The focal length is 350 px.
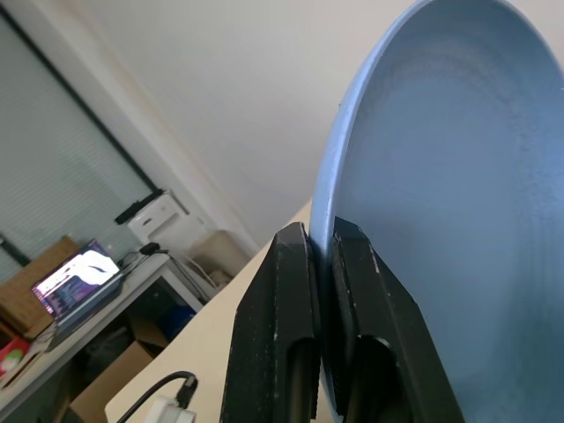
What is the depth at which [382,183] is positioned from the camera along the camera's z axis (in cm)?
12.4

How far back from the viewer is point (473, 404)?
14.3 cm

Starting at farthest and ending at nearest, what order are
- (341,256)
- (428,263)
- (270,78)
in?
(270,78)
(428,263)
(341,256)

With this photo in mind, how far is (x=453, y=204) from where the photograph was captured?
0.152 m

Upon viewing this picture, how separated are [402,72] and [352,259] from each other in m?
0.084

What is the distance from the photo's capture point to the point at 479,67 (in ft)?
0.494

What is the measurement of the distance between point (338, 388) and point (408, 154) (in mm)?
95

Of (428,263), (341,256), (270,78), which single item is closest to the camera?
(341,256)

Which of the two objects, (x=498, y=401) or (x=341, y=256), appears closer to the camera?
(x=341, y=256)

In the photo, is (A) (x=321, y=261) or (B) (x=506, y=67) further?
(B) (x=506, y=67)

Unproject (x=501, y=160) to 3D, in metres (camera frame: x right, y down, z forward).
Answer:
(0.113, -0.026, 0.174)

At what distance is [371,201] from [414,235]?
2.9 cm

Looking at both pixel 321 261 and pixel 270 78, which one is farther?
pixel 270 78

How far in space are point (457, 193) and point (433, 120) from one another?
36 mm

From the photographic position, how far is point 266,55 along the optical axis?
84.2 centimetres

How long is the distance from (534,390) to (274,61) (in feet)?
2.703

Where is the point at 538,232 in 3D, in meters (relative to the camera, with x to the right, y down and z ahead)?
(0.137, 0.011, 0.180)

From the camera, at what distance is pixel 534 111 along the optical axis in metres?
0.174

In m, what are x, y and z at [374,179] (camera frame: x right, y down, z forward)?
(0.034, -0.011, 0.121)

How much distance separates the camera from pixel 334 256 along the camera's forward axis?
0.247 feet

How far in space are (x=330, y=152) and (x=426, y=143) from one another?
0.074 m

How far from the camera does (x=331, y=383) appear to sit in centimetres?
7.1

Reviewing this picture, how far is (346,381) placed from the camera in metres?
0.064
